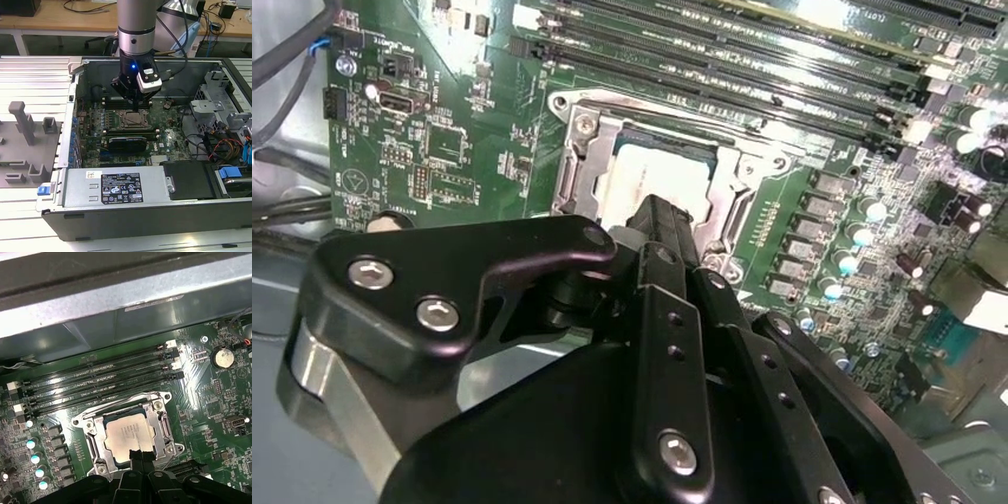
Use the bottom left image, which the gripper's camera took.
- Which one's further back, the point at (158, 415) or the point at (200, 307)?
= point at (158, 415)
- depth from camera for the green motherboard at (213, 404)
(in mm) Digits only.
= 218
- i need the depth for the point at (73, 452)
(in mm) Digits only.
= 209
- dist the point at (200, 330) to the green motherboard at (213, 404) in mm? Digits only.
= 79
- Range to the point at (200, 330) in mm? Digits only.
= 214
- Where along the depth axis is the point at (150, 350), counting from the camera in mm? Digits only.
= 208
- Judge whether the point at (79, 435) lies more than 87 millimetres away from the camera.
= yes
